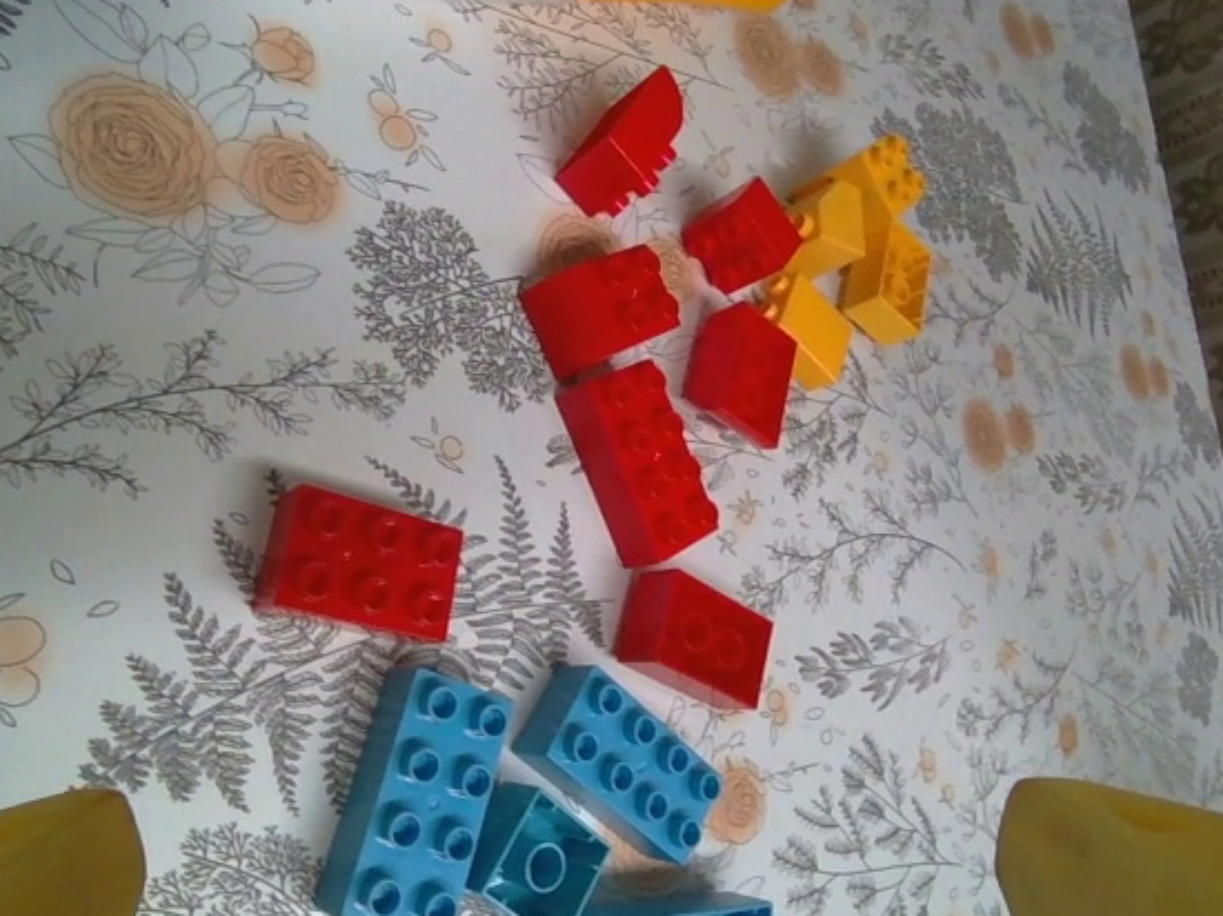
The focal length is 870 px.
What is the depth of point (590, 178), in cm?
30.0
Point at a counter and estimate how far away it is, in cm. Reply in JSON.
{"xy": [123, 305], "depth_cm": 21.7}
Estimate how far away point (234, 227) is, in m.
0.237
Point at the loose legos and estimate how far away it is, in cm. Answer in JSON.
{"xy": [639, 461], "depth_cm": 28.3}
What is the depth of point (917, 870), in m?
0.360
